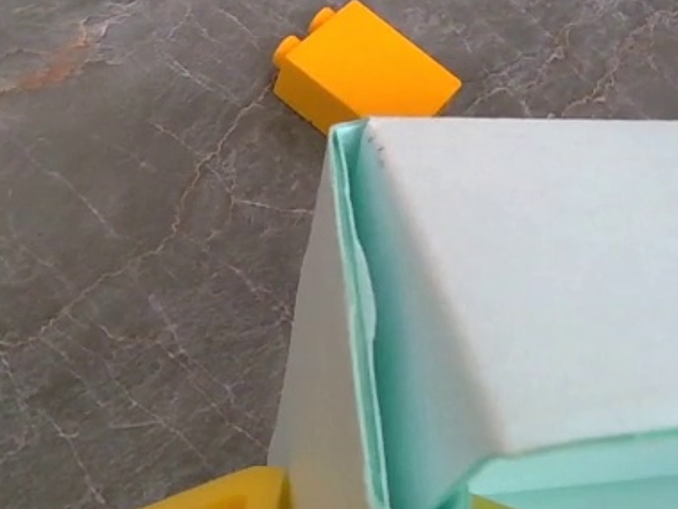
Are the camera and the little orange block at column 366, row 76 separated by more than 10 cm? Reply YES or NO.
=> YES.
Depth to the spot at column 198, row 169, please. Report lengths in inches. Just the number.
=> 6.8
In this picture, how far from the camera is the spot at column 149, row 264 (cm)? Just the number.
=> 15.8
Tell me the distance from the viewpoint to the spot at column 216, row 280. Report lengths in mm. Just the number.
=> 162
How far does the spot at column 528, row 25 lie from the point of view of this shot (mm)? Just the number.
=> 231
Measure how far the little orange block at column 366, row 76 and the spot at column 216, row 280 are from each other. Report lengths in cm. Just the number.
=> 6.6
